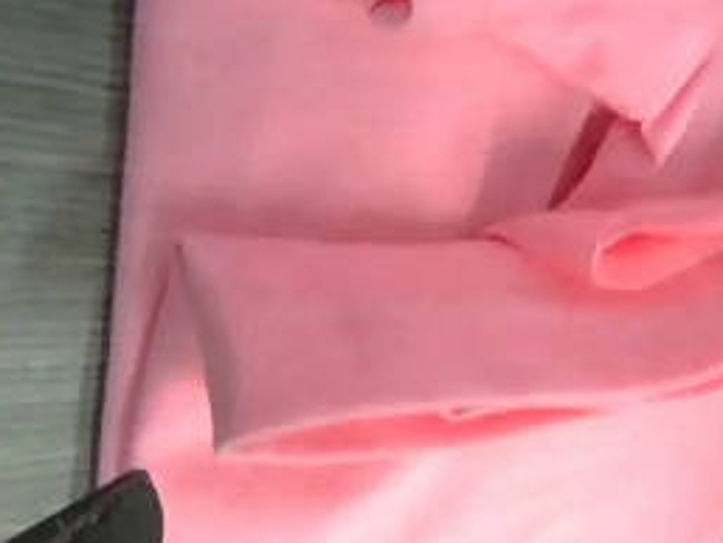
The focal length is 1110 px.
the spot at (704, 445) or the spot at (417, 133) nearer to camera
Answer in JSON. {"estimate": "spot at (417, 133)"}
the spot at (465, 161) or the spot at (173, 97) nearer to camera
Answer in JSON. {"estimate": "spot at (173, 97)"}
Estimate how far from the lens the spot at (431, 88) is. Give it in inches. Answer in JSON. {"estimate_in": 7.8}
